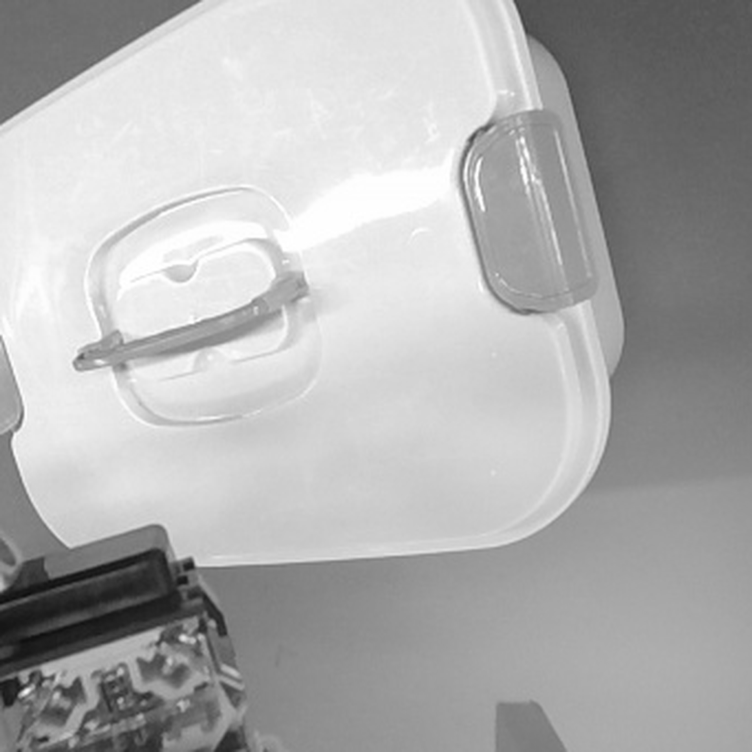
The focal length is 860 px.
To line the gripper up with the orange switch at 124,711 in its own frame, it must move 15 mm up.
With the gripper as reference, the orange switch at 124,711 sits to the left.
